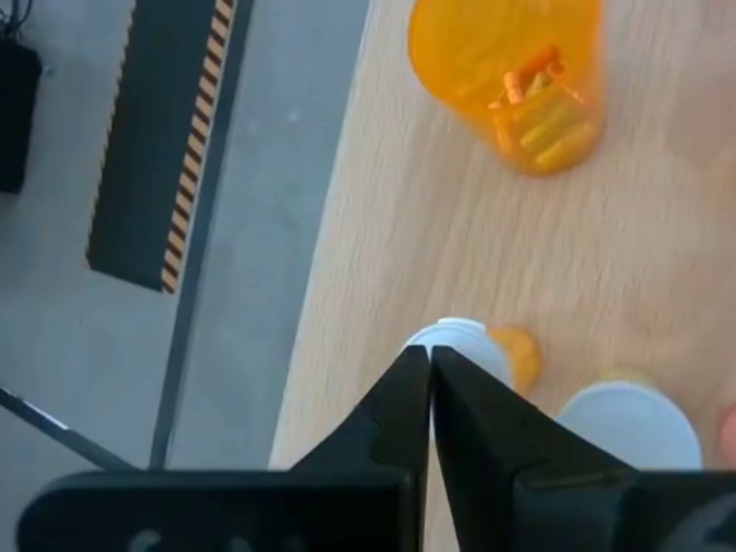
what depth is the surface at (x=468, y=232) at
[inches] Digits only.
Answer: 6.7
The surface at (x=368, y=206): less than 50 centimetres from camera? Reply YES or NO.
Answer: YES
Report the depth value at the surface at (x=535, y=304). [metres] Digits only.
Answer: 0.159
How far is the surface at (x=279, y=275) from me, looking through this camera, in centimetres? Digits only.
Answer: 141.4
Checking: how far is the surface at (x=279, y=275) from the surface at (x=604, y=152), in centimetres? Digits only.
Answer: 130.2
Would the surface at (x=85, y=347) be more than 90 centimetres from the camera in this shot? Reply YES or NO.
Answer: YES
